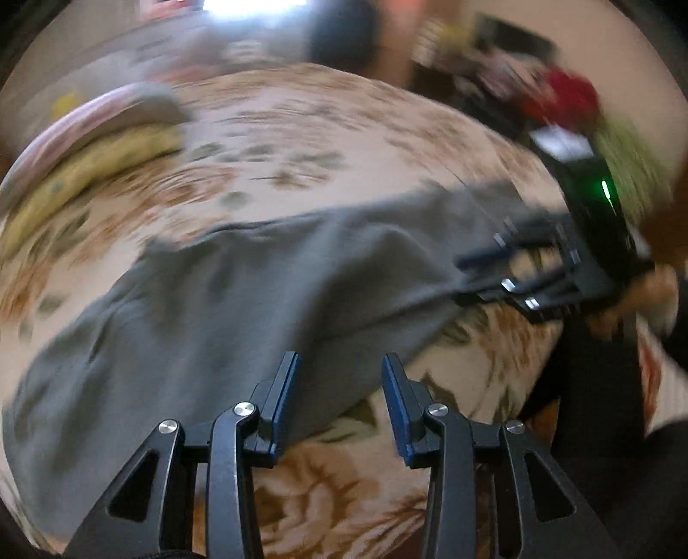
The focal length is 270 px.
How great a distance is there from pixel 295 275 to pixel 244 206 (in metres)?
0.181

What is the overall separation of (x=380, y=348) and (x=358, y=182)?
27.9 centimetres

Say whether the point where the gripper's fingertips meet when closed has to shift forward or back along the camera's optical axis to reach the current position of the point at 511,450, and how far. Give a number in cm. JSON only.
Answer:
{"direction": "back", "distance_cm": 7.4}

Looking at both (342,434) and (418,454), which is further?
(342,434)

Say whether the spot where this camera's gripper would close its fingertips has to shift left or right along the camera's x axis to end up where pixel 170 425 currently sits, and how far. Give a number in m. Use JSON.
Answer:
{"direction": "left", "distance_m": 0.055}

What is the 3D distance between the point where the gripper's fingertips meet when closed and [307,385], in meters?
0.067

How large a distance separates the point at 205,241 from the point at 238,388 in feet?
0.441

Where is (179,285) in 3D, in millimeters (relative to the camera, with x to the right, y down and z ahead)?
(-133, -5, 191)

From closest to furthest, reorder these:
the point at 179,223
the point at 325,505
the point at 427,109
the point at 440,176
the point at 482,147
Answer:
the point at 325,505
the point at 179,223
the point at 440,176
the point at 482,147
the point at 427,109

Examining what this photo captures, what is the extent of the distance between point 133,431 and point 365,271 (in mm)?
225

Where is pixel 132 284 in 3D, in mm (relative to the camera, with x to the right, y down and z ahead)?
(-181, -6, 178)

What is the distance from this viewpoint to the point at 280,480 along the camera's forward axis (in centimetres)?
14.7

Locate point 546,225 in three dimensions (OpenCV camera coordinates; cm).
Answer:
(18.8, -6.0, 18.3)

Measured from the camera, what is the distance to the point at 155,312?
17.4 cm

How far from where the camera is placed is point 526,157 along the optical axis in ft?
1.958

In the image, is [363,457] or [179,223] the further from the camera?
[179,223]

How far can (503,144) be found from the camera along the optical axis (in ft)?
2.051

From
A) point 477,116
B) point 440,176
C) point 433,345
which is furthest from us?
point 477,116

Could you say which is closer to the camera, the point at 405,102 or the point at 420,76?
the point at 405,102

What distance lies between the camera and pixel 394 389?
0.097 meters

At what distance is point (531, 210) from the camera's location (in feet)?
1.205

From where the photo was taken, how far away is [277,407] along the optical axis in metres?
0.086

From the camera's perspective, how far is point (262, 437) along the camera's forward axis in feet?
0.243

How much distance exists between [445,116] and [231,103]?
0.705 m

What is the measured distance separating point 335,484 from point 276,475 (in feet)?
0.139

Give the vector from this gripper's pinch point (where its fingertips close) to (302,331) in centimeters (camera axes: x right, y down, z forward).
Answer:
(-2.6, -0.7, 5.2)

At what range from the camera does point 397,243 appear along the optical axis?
0.850 ft
